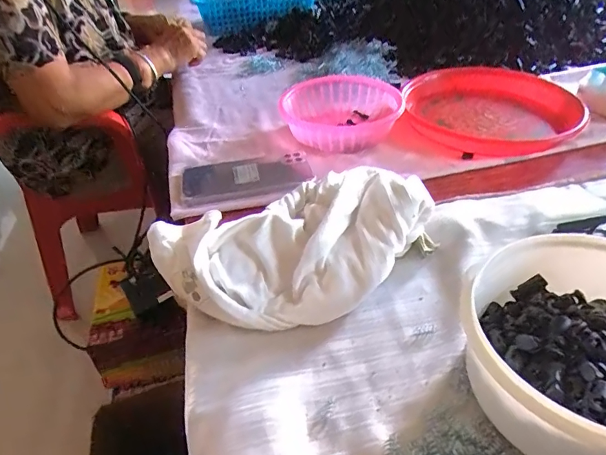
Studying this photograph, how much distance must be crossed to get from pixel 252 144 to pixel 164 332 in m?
0.353

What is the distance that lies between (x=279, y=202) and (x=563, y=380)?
297 millimetres

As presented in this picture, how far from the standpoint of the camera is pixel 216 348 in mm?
366

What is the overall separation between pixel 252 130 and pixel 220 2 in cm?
69.6

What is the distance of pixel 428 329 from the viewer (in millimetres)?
369

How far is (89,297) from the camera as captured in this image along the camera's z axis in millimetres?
911

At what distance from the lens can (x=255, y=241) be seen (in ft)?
1.353

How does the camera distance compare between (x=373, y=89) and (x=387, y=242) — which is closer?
(x=387, y=242)

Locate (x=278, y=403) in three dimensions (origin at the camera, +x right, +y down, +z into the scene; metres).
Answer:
(-0.018, 0.128, 0.318)

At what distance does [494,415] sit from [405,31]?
0.770 meters

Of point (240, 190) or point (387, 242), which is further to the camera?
point (240, 190)

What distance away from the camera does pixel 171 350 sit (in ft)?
2.516

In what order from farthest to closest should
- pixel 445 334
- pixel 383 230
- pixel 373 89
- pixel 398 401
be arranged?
pixel 373 89 > pixel 383 230 > pixel 445 334 > pixel 398 401

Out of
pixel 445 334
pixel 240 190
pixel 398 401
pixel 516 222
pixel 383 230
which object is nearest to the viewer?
pixel 398 401

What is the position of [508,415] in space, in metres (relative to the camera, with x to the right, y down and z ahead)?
(0.124, 0.113, 0.265)

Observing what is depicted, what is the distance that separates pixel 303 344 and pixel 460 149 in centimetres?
36.9

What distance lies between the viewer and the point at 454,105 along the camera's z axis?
0.710 meters

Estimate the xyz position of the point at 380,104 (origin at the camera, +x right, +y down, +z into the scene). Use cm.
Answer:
(12.4, -19.6, 69.9)

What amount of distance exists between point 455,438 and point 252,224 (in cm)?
24.1

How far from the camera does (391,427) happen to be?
1.007 ft

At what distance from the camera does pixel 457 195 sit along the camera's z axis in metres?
0.519

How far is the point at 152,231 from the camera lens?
0.426m

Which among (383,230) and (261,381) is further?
(383,230)
